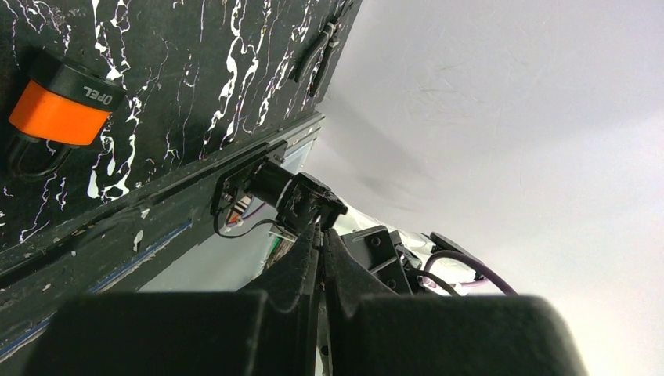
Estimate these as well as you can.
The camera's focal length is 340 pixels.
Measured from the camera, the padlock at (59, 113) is 17.3 cm away.
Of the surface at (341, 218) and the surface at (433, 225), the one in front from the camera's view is the surface at (341, 218).
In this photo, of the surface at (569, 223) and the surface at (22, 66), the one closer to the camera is the surface at (22, 66).
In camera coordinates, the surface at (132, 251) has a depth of 34.5 cm.
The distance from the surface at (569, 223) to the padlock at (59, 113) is 81.0 cm.
